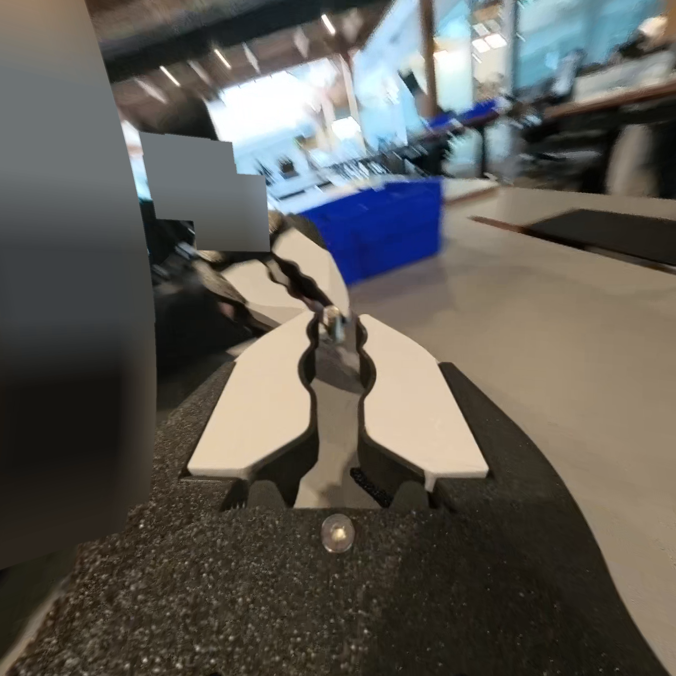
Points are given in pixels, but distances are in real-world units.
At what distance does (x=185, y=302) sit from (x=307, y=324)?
294mm

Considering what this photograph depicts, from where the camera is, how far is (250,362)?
9.4 centimetres

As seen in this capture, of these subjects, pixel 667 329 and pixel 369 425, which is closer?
pixel 369 425

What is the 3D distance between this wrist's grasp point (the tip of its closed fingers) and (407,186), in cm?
43.6

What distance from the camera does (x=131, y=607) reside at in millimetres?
40

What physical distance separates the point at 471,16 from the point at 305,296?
7175mm

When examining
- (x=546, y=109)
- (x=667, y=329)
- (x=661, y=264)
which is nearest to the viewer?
(x=667, y=329)

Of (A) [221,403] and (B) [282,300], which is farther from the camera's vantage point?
(B) [282,300]

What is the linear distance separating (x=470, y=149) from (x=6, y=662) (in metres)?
5.84

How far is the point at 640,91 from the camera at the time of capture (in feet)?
3.94

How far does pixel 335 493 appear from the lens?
0.17 meters

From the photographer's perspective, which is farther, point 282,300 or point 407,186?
point 407,186

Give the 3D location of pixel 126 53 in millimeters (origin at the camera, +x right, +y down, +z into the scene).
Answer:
(-2616, -3522, 3510)

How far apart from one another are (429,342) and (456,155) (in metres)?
5.68

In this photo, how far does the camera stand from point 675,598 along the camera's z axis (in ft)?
0.35

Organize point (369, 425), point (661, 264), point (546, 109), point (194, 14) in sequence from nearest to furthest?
1. point (369, 425)
2. point (661, 264)
3. point (546, 109)
4. point (194, 14)

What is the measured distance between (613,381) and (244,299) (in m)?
0.25

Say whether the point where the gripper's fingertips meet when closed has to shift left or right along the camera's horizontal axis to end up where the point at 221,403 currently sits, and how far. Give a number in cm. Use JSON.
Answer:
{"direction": "left", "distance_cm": 3.2}

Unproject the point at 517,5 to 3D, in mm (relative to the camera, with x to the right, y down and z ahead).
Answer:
(2540, -4712, 4023)

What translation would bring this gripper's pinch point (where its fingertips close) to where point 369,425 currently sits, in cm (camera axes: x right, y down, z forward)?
(0.8, 3.3, -7.0)

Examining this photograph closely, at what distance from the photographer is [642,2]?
9.391ft

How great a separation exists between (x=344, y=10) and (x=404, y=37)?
139.5 centimetres

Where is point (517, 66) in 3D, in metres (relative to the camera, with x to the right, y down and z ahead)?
(2.738, -4.137, 4.320)

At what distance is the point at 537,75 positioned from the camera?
4109 millimetres

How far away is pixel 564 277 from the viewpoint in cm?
29.9

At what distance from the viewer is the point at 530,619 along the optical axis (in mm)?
40

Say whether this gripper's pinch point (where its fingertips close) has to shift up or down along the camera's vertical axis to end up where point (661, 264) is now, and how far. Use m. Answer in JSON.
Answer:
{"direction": "up", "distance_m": 0.062}
